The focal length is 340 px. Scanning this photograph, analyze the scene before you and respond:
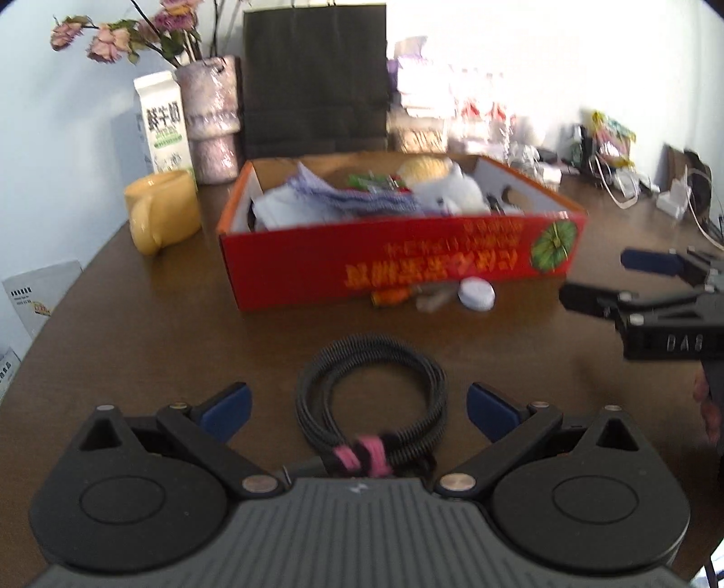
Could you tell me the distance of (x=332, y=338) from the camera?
240mm

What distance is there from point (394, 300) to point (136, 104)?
535mm

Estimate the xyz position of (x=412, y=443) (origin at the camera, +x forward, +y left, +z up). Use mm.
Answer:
(160, -27, -72)

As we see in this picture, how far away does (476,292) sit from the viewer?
265 millimetres

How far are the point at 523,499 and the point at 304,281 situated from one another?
0.722 ft

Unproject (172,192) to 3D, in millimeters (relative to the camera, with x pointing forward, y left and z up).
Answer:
(339, 220, 128)

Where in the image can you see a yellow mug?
(161, 211)

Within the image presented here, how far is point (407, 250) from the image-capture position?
0.25 meters

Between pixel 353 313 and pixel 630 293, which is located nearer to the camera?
pixel 630 293

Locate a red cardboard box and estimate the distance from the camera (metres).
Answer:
[398, 267], 0.259 metres

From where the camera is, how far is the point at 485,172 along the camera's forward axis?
43.2 centimetres

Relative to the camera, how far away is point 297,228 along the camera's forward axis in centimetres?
22.2

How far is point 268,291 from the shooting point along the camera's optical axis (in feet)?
0.82

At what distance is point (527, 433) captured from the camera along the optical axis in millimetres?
75

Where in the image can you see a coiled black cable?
(371, 398)

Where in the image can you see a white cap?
[476,294]

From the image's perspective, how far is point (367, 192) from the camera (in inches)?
11.72

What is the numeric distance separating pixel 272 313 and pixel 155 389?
10.9cm

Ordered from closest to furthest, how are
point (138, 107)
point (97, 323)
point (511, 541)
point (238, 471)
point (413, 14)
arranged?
1. point (511, 541)
2. point (238, 471)
3. point (97, 323)
4. point (138, 107)
5. point (413, 14)

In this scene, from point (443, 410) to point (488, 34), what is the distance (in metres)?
0.79

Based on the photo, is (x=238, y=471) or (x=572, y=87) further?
(x=572, y=87)
